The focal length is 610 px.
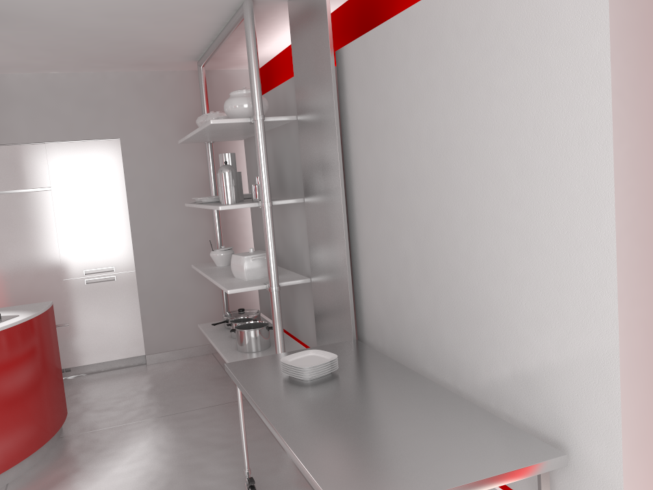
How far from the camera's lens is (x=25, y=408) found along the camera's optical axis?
3.49 m

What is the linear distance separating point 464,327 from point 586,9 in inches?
47.1

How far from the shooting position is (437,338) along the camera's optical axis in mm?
2536

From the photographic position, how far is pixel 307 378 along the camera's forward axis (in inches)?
104

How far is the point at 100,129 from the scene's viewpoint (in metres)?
5.20

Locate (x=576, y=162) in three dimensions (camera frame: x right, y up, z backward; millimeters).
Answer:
(697, 230, -1698)

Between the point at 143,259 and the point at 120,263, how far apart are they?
0.19m

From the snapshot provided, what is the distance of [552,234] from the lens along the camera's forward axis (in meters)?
1.82

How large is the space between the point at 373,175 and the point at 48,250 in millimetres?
3415

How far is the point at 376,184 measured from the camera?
9.54 ft

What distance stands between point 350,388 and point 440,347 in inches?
16.2

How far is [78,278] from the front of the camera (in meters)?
5.23

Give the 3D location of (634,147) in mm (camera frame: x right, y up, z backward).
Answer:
(807, 256, -1600)

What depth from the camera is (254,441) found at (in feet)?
12.1

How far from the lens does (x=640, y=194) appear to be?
1.62 meters

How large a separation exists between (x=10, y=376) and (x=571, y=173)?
312cm

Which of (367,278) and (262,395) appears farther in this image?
(367,278)

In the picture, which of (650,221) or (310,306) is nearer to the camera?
(650,221)

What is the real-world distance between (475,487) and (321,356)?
1.19 meters

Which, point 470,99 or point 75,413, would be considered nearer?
point 470,99

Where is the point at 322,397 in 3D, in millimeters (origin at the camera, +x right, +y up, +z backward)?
(-15, -610, -2420)

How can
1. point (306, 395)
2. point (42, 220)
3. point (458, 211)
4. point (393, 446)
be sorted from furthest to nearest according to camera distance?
point (42, 220)
point (306, 395)
point (458, 211)
point (393, 446)

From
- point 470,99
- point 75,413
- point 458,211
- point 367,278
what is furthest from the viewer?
point 75,413
